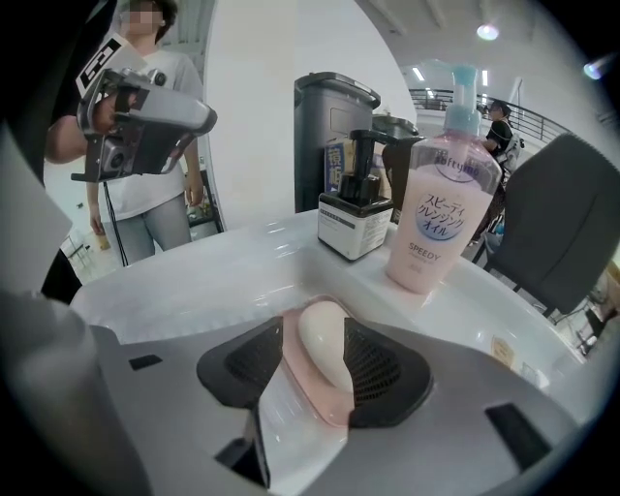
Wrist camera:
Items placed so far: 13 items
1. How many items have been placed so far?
So far, 13 items have been placed.
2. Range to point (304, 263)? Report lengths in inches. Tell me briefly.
The distance from the camera to point (304, 263) is 6.5 inches.
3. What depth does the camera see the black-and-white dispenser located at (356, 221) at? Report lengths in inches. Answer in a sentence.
Relative to the camera, the black-and-white dispenser located at (356, 221) sits at a depth of 5.5 inches.
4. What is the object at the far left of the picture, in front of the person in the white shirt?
A grey handheld device
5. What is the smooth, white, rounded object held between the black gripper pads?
It appears to be a bar of soap.
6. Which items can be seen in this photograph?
The view includes a white sink, two pump bottles, a white bar resting on a pink dish, a dark bin, gripper jaws and people in the background.
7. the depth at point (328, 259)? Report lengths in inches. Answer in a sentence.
In this image, the depth of point (328, 259) is roughly 6.7 inches.
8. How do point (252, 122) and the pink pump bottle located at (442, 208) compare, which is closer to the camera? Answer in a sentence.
Of point (252, 122) and the pink pump bottle located at (442, 208), nearest the camera position is the pink pump bottle located at (442, 208).
